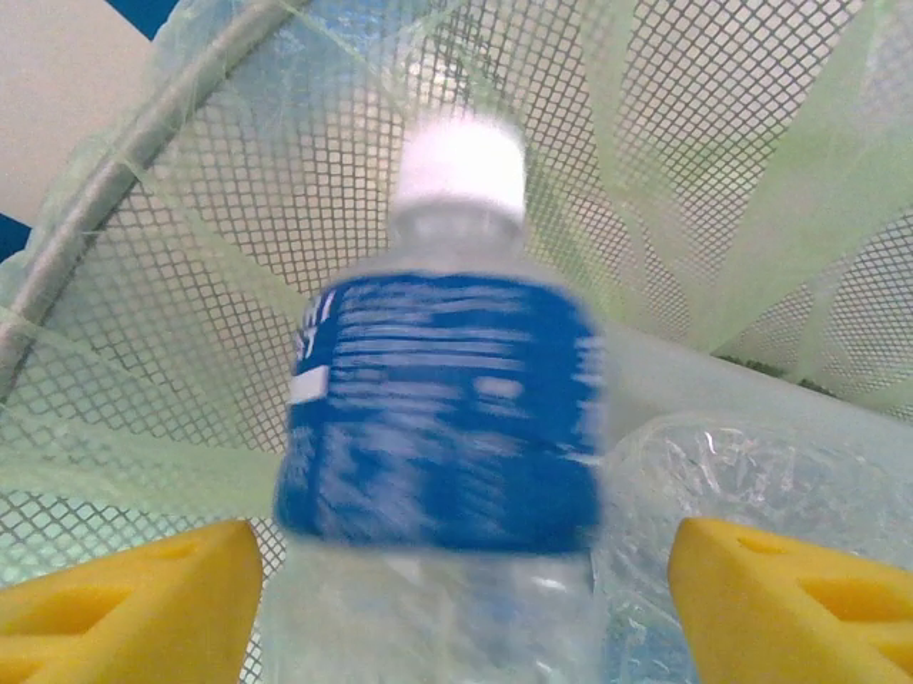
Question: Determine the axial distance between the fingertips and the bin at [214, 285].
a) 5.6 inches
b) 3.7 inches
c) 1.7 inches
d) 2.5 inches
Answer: d)

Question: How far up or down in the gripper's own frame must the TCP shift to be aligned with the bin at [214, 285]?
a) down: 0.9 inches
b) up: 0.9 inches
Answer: b)

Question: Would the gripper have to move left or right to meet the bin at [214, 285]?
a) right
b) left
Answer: b)

